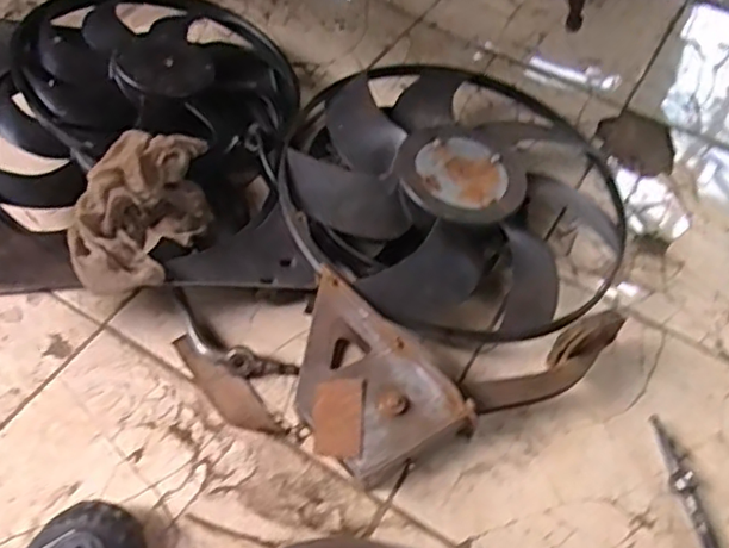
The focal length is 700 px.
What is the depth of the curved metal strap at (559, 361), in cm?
78.4
